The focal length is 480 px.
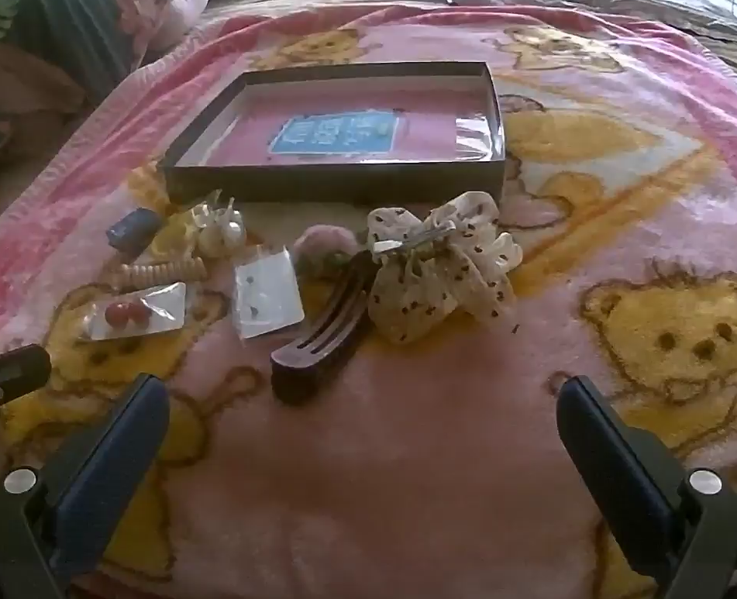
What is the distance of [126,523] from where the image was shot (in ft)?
0.738

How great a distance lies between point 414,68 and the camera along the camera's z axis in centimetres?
49.9

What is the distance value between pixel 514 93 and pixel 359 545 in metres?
0.493

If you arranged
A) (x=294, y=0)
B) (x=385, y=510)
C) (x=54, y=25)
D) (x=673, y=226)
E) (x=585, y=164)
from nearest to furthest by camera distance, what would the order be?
1. (x=385, y=510)
2. (x=673, y=226)
3. (x=585, y=164)
4. (x=54, y=25)
5. (x=294, y=0)

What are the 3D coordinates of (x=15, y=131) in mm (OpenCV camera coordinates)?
(-519, -229, 520)

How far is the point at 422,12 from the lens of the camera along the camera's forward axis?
73.6cm

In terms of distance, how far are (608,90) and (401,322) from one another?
44.5 cm

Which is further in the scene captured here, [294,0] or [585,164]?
[294,0]

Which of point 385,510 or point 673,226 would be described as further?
point 673,226

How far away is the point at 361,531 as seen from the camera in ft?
0.686

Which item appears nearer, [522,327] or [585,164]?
[522,327]

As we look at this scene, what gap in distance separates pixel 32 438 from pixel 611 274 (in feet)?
1.317

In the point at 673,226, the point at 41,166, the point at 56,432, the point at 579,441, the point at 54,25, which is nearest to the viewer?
the point at 579,441

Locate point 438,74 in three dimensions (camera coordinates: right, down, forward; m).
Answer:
(0.081, -0.255, 0.497)

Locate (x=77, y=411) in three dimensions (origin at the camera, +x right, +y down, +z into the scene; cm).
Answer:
(-18.3, 7.6, 25.6)

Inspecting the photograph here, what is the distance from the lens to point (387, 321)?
0.265 m

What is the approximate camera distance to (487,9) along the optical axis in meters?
0.707

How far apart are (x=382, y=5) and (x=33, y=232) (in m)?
0.700

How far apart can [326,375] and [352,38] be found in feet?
2.064

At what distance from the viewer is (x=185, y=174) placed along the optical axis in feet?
1.249

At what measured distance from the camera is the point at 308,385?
242 mm

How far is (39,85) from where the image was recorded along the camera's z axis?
53.6cm

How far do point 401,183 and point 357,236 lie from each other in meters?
0.055
